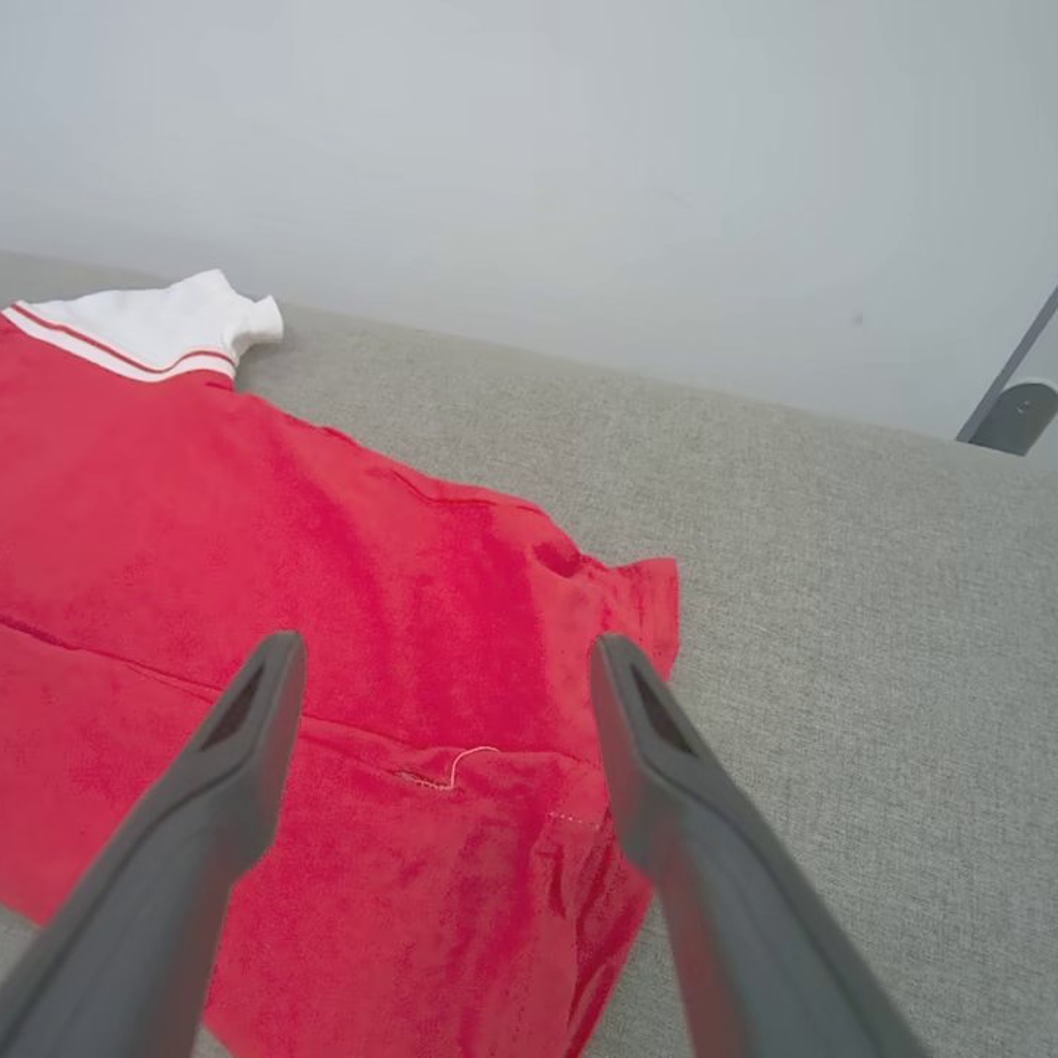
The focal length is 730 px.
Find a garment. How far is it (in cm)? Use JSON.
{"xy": [160, 542], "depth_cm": 30.5}
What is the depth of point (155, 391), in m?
0.360
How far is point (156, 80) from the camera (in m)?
0.556
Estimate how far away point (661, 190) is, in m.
0.483
